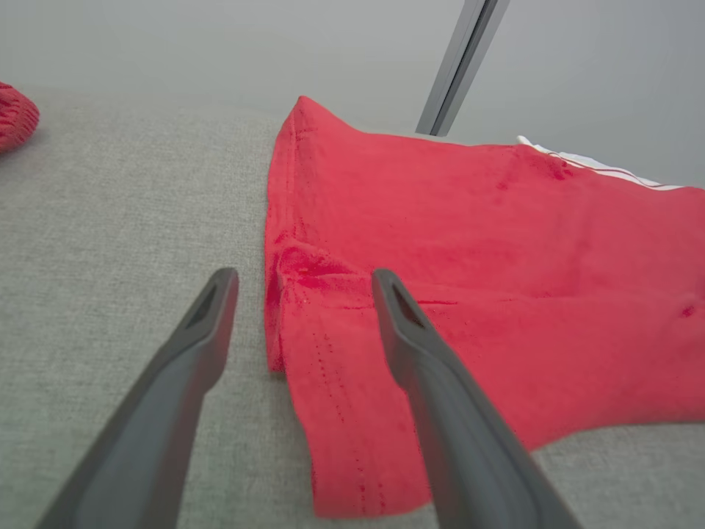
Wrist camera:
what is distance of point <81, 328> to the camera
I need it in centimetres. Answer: 13 centimetres.
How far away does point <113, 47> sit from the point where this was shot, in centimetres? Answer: 50 centimetres.
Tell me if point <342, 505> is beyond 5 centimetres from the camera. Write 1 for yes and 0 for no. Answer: 1
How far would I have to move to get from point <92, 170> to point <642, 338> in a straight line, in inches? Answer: 12 inches.
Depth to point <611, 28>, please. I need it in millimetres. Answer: 563 millimetres.
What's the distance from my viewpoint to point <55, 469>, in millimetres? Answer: 97 millimetres.
